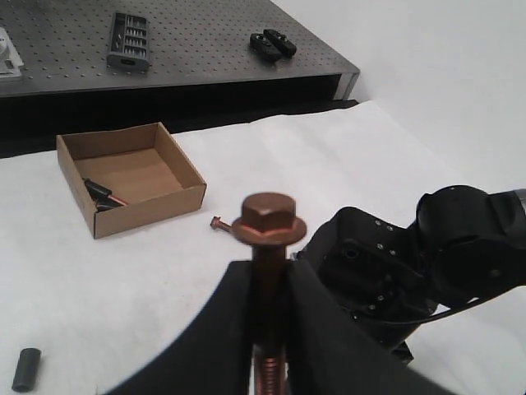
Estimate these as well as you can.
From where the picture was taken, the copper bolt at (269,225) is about 100 mm away.
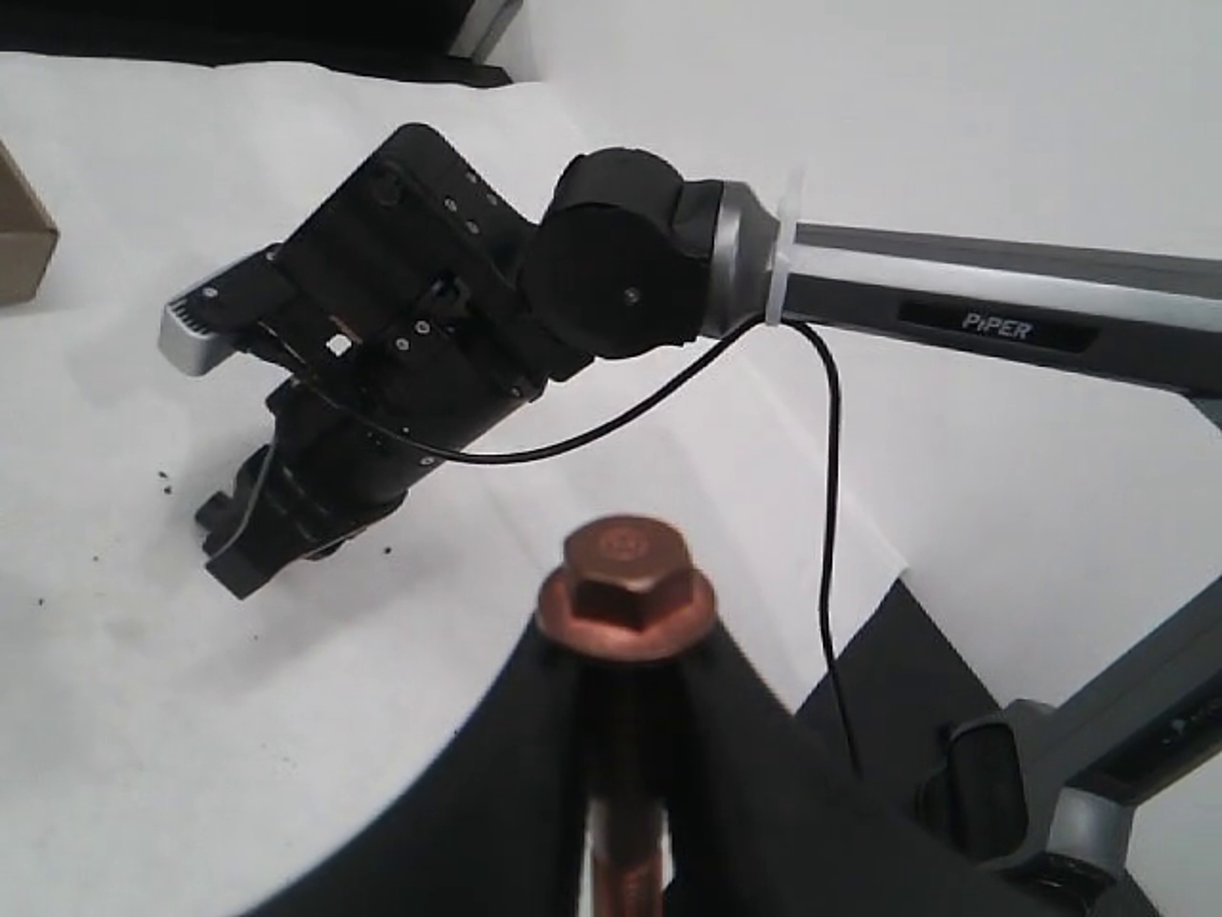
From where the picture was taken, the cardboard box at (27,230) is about 447 mm away.
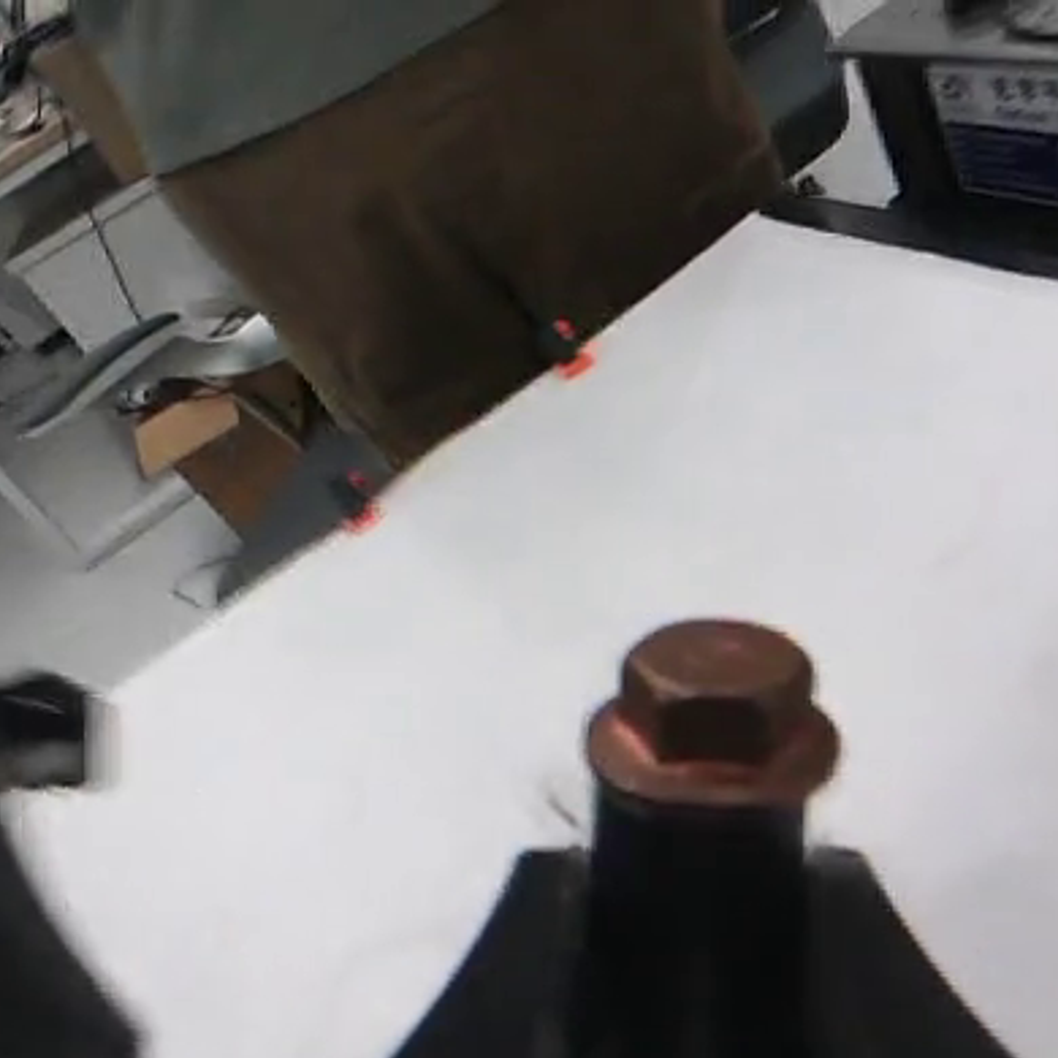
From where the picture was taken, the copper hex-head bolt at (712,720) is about 98 mm away.
